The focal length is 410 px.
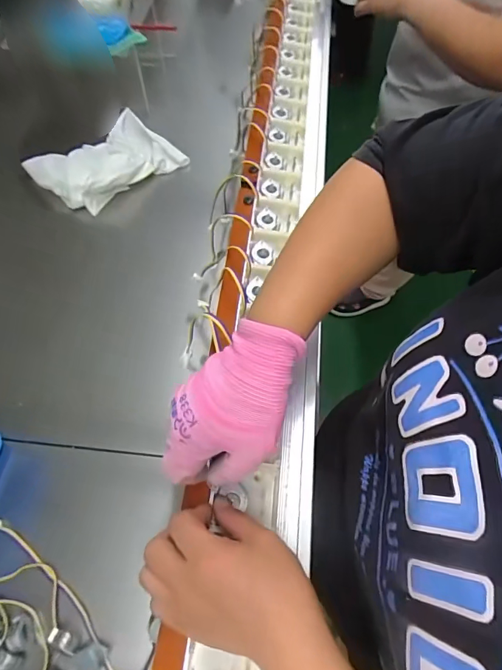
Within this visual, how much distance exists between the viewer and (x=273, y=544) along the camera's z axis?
266 mm

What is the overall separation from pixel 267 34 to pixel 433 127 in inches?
20.75

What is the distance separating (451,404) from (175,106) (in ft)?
3.017

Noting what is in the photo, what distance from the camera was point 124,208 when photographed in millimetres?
729

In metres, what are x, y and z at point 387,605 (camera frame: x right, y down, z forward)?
(0.074, 0.147, 0.221)

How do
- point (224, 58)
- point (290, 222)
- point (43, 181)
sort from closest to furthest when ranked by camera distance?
point (290, 222) < point (43, 181) < point (224, 58)

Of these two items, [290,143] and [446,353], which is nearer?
[446,353]

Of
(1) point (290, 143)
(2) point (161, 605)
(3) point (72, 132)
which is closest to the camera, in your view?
(2) point (161, 605)

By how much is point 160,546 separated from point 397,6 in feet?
2.600

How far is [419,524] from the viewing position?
208 millimetres

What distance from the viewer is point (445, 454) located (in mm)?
210

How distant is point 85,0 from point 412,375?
0.863 m

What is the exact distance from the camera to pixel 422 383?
0.776ft

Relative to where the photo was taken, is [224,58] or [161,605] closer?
[161,605]

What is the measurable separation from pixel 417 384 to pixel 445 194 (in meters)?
0.129

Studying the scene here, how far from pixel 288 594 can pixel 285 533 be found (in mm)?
67

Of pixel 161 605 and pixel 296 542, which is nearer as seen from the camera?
pixel 161 605

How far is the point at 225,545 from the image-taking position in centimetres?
25.6

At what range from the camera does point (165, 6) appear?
3.442ft

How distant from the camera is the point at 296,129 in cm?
54.6

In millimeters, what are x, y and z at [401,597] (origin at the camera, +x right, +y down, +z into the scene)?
(78, 136, 211)

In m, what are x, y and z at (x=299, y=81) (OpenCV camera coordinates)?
(0.071, -0.373, 0.601)

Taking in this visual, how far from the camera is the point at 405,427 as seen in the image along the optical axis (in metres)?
0.240
